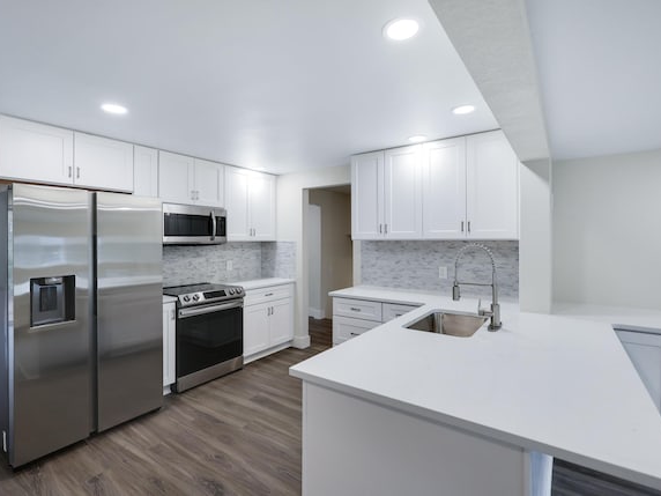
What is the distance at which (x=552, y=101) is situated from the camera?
1.85 metres

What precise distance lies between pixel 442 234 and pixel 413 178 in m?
0.61

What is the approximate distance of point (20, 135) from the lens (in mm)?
2399

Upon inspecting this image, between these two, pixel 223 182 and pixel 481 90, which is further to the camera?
pixel 223 182

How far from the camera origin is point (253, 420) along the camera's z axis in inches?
107

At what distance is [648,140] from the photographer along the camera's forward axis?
2529 mm

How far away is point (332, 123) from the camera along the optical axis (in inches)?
103

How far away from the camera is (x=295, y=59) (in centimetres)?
170

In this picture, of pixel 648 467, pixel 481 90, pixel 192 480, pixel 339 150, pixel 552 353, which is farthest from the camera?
pixel 339 150

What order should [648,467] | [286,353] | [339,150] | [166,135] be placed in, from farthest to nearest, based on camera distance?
[286,353]
[339,150]
[166,135]
[648,467]

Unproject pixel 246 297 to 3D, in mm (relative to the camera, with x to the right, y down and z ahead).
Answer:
(-970, 574, 3838)

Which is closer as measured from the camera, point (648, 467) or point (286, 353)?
point (648, 467)

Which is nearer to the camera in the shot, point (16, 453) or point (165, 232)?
point (16, 453)

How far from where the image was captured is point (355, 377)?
4.26 feet

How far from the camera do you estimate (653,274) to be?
2.75 metres

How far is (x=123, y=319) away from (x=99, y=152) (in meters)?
1.45

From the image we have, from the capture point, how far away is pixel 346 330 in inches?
133

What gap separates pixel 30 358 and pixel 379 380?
234 cm

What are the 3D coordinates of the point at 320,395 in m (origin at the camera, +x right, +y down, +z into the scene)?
(-0.04, 0.60, 1.36)

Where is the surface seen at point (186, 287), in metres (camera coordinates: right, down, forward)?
(-1.59, 0.44, 3.67)

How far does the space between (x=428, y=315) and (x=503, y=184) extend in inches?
51.2

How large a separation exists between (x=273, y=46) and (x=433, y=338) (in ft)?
5.51

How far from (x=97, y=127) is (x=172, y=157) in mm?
805
